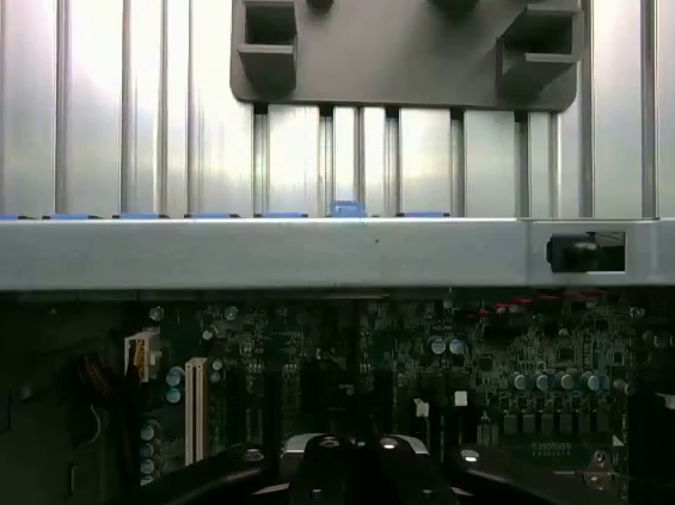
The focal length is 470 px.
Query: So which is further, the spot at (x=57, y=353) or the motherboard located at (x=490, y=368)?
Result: motherboard located at (x=490, y=368)
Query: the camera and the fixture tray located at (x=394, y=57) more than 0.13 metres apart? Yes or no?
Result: yes
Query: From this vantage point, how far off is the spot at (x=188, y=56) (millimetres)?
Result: 283
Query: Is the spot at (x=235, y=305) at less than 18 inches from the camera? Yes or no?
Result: yes
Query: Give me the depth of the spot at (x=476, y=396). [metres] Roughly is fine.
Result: 0.26
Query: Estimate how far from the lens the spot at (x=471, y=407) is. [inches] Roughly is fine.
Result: 10
